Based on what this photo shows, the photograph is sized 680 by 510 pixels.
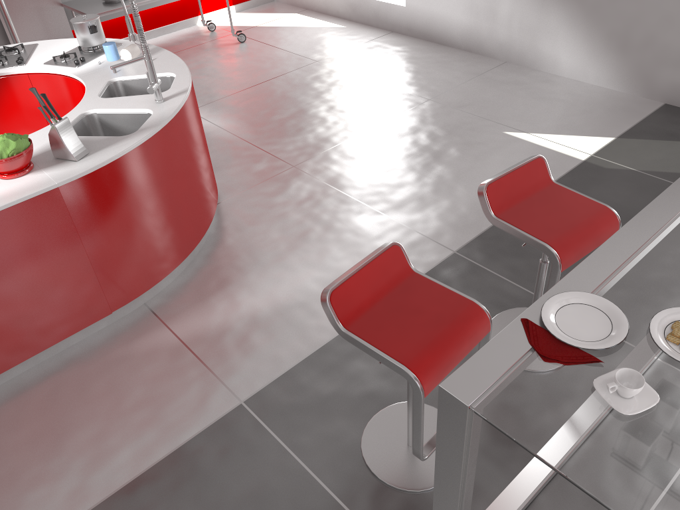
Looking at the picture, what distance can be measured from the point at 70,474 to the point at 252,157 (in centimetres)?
267

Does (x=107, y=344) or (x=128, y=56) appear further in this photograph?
(x=128, y=56)

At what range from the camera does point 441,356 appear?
6.11 feet

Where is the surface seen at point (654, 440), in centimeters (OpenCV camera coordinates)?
(67, 40, 126)

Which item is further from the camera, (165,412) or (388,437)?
(165,412)

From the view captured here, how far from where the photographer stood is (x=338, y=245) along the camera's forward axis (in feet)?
11.6

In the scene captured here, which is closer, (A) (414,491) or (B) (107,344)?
(A) (414,491)

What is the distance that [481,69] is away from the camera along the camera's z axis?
551 centimetres

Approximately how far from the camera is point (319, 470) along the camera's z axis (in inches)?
93.5

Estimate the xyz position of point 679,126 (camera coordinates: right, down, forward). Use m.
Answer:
(2.52, -0.96, 4.38)

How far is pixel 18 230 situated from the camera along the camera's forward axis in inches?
101

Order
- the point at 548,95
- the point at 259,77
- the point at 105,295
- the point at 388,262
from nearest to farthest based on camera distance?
the point at 388,262 → the point at 105,295 → the point at 548,95 → the point at 259,77

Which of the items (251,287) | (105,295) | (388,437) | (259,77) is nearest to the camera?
(388,437)

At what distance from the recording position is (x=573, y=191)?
8.17 ft

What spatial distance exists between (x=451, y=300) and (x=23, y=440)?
1.98 m

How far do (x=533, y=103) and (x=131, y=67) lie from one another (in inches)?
124

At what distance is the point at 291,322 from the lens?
305 centimetres

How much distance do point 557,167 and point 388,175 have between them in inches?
45.7

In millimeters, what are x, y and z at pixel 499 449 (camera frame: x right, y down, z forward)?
(646, 789, 2392)

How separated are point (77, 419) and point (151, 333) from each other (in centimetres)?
56

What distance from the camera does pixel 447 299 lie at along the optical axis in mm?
2027

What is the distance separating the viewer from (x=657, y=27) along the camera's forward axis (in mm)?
4481

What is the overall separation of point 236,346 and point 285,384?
1.20 ft
